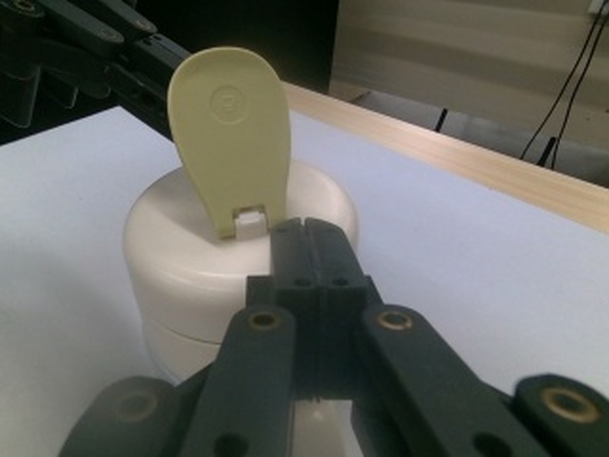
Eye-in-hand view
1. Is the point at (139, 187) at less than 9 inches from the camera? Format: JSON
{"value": false}
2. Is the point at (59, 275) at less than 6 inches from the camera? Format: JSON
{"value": false}
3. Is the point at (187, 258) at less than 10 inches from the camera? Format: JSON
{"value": true}
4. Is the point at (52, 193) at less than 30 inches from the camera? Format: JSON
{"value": true}
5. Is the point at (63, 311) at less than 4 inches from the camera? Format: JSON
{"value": false}
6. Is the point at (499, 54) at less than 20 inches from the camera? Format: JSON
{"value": false}
